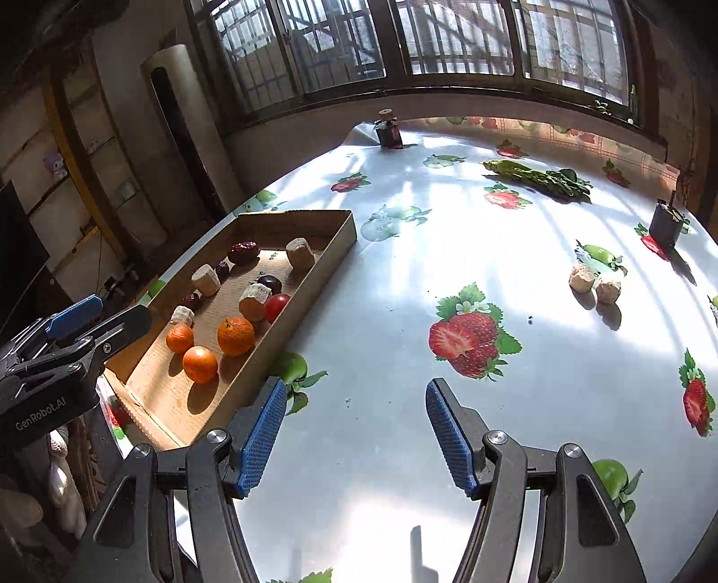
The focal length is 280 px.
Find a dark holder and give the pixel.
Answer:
[667, 222]

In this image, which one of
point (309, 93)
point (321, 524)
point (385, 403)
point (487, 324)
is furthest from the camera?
point (309, 93)

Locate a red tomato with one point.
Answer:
(277, 306)

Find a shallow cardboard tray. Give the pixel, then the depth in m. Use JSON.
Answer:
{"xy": [314, 287], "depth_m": 0.255}

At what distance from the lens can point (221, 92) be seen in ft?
4.529

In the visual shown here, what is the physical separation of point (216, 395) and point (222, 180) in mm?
1920

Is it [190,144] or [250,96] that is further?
[250,96]

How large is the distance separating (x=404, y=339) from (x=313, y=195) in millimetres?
350

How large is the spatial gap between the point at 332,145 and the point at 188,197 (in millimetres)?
1098

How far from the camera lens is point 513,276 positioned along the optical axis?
0.229 metres

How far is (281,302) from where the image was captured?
23.4cm

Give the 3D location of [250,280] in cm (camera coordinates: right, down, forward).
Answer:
(-12.3, -3.4, 30.7)

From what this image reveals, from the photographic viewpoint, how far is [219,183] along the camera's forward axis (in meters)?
1.618

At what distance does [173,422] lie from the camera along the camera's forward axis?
0.643 ft

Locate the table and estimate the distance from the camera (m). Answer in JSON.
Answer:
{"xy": [404, 269], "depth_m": 0.268}

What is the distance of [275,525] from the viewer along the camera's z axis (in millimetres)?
133

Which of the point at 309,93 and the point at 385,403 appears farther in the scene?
the point at 309,93

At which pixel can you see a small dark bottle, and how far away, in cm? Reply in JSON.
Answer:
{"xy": [388, 130], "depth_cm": 55.8}

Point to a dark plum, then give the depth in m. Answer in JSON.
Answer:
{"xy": [269, 283], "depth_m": 0.265}

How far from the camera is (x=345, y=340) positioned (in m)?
0.225

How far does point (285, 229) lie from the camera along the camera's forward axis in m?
0.354

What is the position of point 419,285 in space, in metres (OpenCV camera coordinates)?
(0.060, -0.022, 0.249)

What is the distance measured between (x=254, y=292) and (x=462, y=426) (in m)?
0.215
